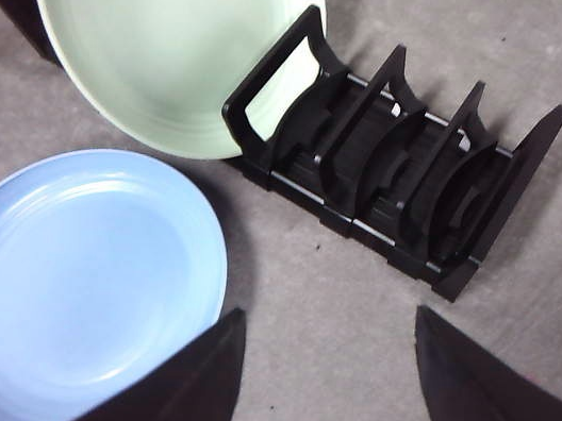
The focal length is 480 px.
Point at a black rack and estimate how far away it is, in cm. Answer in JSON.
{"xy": [363, 188], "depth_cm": 32.8}
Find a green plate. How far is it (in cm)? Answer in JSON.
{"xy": [156, 34], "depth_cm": 31.3}
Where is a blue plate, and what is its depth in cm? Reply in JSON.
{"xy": [104, 257], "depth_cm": 33.6}
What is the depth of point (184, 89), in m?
0.330
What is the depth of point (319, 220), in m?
0.341
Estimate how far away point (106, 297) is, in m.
0.325
